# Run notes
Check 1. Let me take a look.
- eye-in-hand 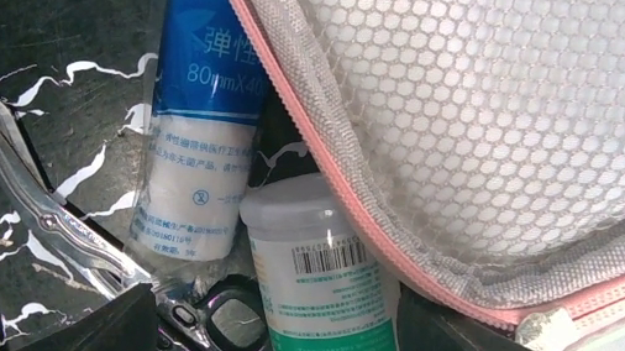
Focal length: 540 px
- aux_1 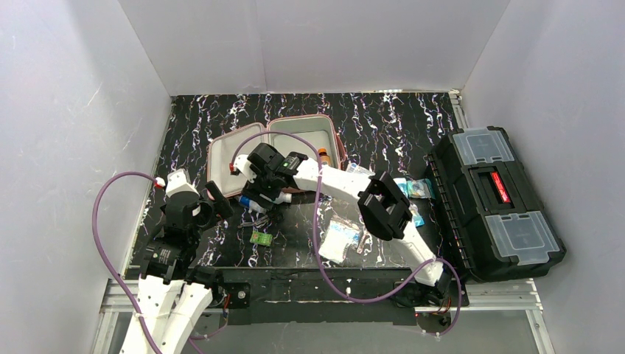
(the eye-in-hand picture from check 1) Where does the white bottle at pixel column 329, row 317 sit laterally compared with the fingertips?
Right 0.8 inches.
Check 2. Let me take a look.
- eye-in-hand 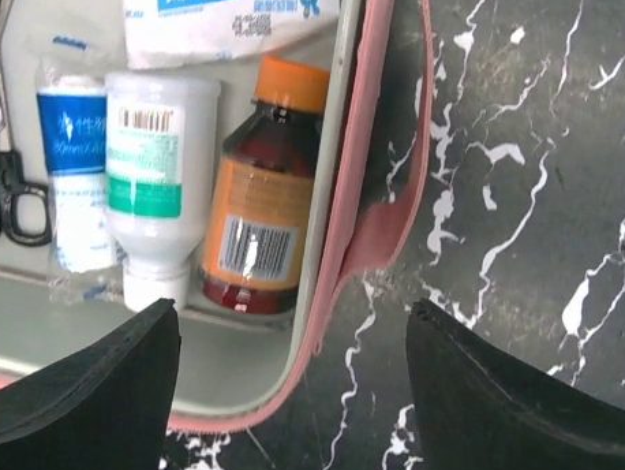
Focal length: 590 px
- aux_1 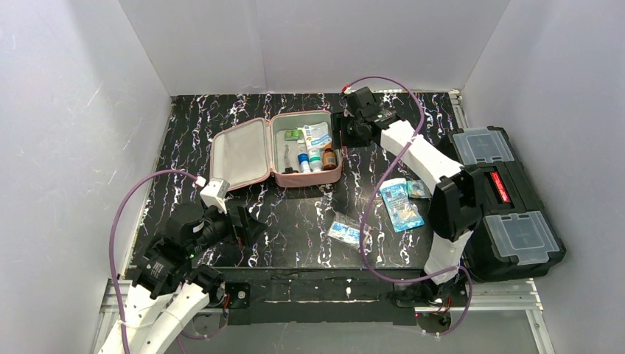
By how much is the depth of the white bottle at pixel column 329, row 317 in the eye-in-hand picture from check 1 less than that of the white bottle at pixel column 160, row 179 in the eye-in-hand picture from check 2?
3.1 inches.
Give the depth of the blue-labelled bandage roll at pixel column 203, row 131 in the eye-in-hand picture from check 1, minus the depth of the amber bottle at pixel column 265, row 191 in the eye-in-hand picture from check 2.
-2.8 inches.
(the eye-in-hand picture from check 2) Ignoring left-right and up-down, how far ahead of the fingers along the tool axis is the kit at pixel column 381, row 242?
2.4 inches.
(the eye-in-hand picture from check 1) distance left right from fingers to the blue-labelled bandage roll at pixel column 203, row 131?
Left 0.6 inches.
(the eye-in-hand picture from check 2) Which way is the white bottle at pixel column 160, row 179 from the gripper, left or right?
Left.
